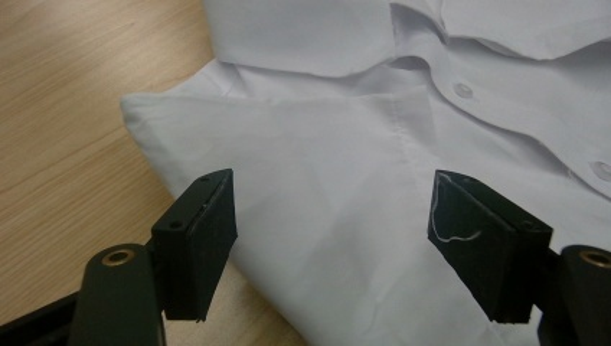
Q1. depth of the spot at (348,23)
Use cm.
A1. 16.0 centimeters or so.

Q2. From where this photo was taken, how far away is the spot at (555,150) in cm?
A2. It's 14.3 centimeters away.

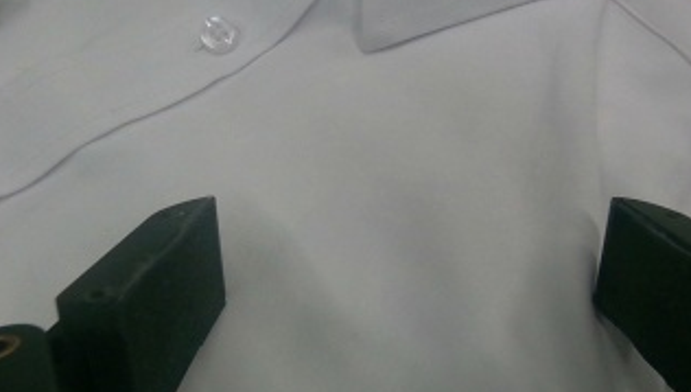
Q3. depth of the spot at (239,88)
Use cm.
A3. 12.4 centimeters or so.

Q4. From where this photo was taken, how far away is the spot at (47,185) in cm?
A4. It's 11.0 centimeters away.

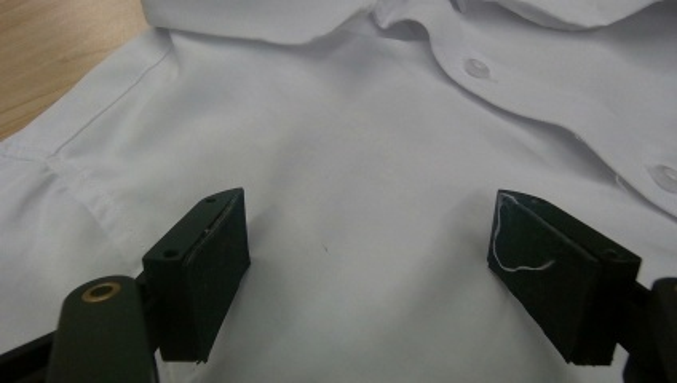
Q5. depth of the spot at (486,214)
Use cm.
A5. 10.6 centimeters or so.

Q6. From where this photo was taken, how far away is the spot at (26,107) in cm?
A6. It's 13.3 centimeters away.

